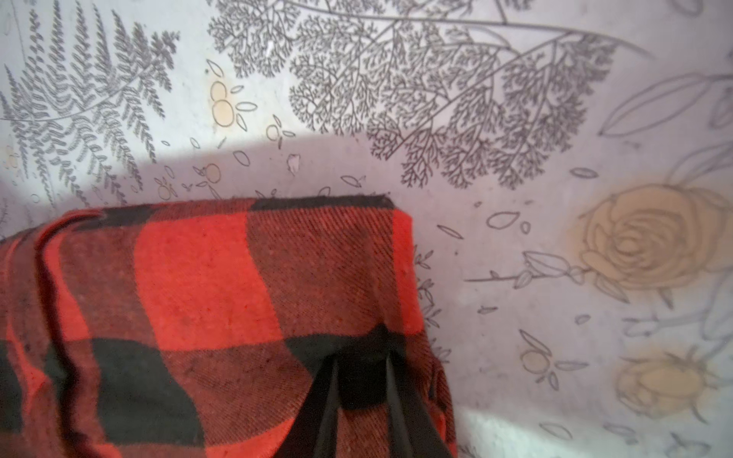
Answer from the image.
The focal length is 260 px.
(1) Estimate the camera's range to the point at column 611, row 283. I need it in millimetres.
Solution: 71 millimetres
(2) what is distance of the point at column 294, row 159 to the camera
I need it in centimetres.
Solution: 9.7 centimetres
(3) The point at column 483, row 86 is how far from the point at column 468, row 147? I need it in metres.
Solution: 0.016 metres
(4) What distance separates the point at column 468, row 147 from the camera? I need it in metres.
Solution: 0.076 metres
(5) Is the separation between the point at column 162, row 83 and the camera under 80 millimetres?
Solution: No
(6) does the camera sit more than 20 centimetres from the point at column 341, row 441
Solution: No
